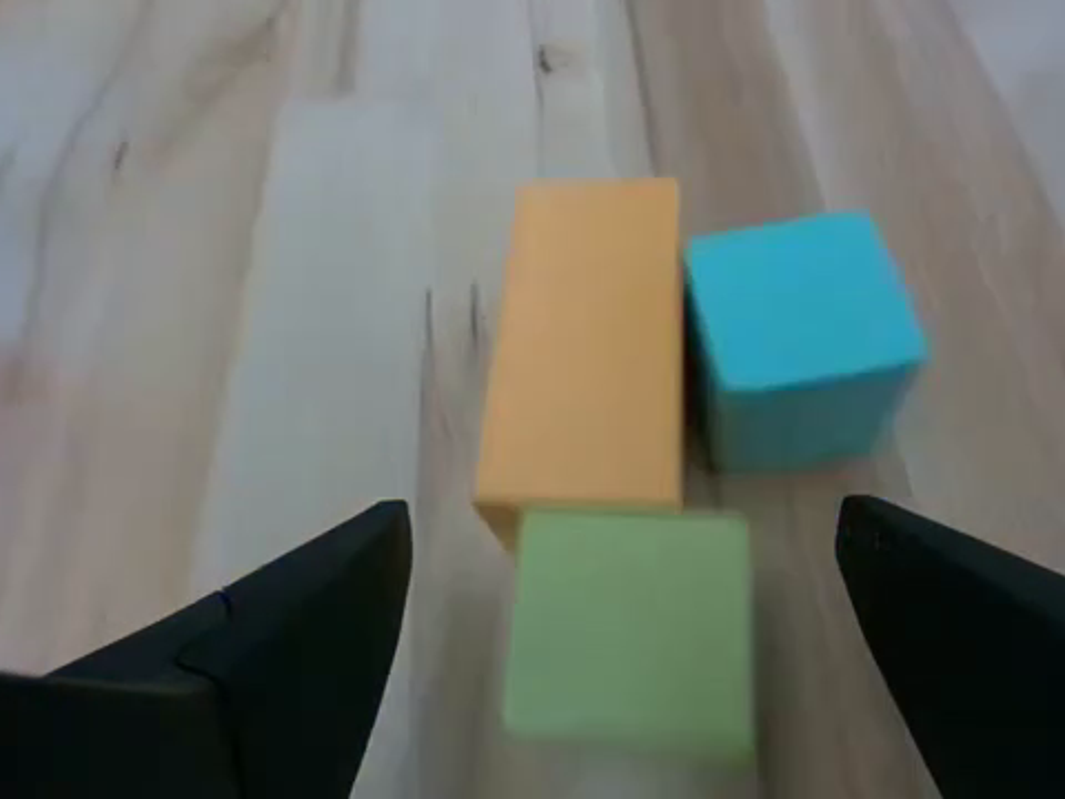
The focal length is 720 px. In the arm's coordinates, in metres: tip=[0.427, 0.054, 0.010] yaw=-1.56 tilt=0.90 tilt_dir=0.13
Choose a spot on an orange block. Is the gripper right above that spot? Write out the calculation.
Orange block: pixel (582, 422)
Spot straight below the gripper: (623, 532)
Gap right in the image ≈ -0.005 m
Gap up in the image ≈ 0.011 m
Image right, in the arm's axes = (cos(yaw), sin(yaw)) = (cos(-1.56), sin(-1.56)) = (0.011, -1.000)
Image up, in the arm's axes = (-sin(yaw), cos(yaw)) = (1.000, 0.011)
Move = gap right * image right + gap up * image up = -0.005 * (0.011, -1.000) + 0.011 * (1.000, 0.011) = (0.011, 0.005) m
New position = tip + move = (0.427, 0.054) + (0.011, 0.005) = (0.438, 0.059) m
Distance to move = sqrt(0.011^2 + 0.005^2) = 0.012 m
Lined up (within 0.02 m)? 0.012 < 0.02, so yes
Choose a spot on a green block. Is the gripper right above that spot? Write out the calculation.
Green block: pixel (631, 629)
Spot straight below the gripper: (623, 532)
Gap right in the image ≈ 0.001 m
Gap up in the image ≈ -0.018 m
Image right, in the arm's axes = (cos(yaw), sin(yaw)) = (cos(-1.56), sin(-1.56)) = (0.011, -1.000)
Image up, in the arm's axes = (-sin(yaw), cos(yaw)) = (1.000, 0.011)
Move = gap right * image right + gap up * image up = 0.001 * (0.011, -1.000) + (-0.018) * (1.000, 0.011) = (-0.018, -0.001) m
New position = tip + move = (0.427, 0.054) + (-0.018, -0.001) = (0.409, 0.053) m
Distance to move = sqrt((-0.018)^2 + (-0.001)^2) = 0.018 m
Lined up (within 0.02 m)? 0.018 < 0.02, so yes
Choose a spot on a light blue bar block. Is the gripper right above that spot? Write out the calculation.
Light blue bar block: pixel (804, 314)
Spot straight below the gripper: (623, 532)
Gap right in the image ≈ 0.028 m
Gap up in the image ≈ 0.026 m
Image right, in the arm's axes = (cos(yaw), sin(yaw)) = (cos(-1.56), sin(-1.56)) = (0.011, -1.000)
Image up, in the arm's axes = (-sin(yaw), cos(yaw)) = (1.000, 0.011)
Move = gap right * image right + gap up * image up = 0.028 * (0.011, -1.000) + 0.026 * (1.000, 0.011) = (0.026, -0.028) m
New position = tip + move = (0.427, 0.054) + (0.026, -0.028) = (0.453, 0.026) m
Distance to move = sqrt(0.026^2 + (-0.028)^2) = 0.038 m
Lined up (within 0.02 m)? 0.038 >= 0.02, so no
